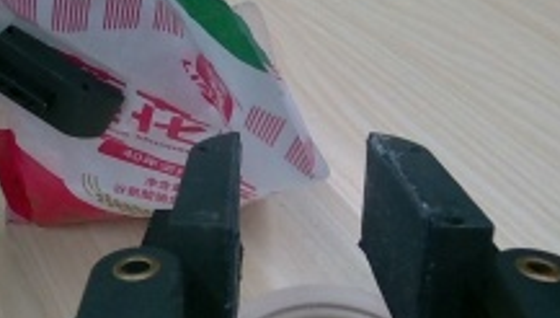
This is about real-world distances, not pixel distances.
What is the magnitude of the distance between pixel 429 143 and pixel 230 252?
254mm

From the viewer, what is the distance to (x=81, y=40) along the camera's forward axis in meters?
0.16

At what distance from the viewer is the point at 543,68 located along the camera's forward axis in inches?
13.88

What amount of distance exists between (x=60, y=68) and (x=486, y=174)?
0.22m

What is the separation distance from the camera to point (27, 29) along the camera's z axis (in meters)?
0.16

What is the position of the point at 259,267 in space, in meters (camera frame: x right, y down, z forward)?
(-0.010, 0.049, 0.257)

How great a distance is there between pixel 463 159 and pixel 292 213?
9.9cm

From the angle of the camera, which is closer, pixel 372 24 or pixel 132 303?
pixel 132 303

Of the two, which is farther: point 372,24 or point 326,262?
point 372,24

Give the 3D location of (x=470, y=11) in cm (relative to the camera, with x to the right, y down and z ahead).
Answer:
(13.1, -10.1, 38.8)

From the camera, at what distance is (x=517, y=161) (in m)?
0.30

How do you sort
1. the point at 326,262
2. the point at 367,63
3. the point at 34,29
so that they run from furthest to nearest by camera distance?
1. the point at 367,63
2. the point at 326,262
3. the point at 34,29

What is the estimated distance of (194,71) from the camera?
0.17 m

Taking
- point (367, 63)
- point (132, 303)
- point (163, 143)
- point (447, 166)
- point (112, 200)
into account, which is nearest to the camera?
point (132, 303)

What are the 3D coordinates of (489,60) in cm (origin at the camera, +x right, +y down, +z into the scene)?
(13.0, -6.2, 35.6)

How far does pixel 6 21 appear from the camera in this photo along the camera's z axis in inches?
6.21

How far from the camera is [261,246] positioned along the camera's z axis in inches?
10.38

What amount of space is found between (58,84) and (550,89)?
0.953 feet

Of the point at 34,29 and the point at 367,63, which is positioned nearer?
the point at 34,29

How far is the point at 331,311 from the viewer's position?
14.7cm

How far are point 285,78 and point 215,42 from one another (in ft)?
0.59

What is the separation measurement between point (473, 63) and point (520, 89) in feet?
0.10

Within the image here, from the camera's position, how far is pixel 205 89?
17.2 centimetres
